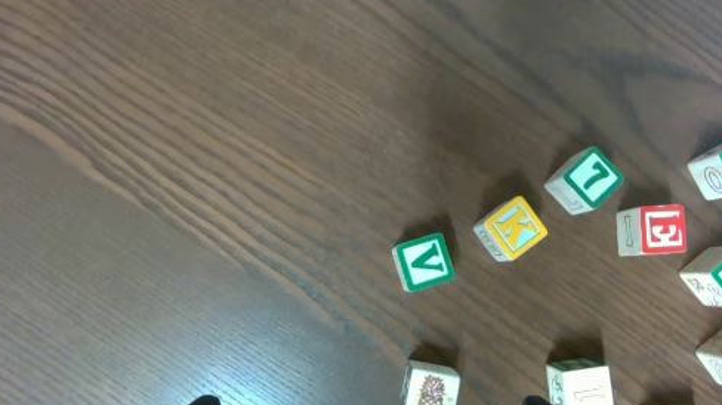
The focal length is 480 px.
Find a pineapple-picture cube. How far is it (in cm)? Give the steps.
Position in the image: (432, 380)
Endpoints: (402, 386), (456, 396)
Apparent size = √((456 − 402)² + (396 − 386)²) = 55 px
Real size ≈ 3.3 cm
Depth = focal length × real size ÷ apparent size = 480 × 3.3 ÷ 55 = 28.8 cm
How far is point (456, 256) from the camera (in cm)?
32.7
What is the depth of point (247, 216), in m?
0.32
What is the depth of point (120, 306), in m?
0.32
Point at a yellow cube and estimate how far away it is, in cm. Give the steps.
Position in the image: (512, 231)
Endpoints: (487, 247), (534, 213)
Apparent size = √((534 − 487)² + (247 − 213)²) = 58 px
Real size ≈ 3.5 cm
Depth = focal length × real size ÷ apparent size = 480 × 3.5 ÷ 58 = 29.0 cm
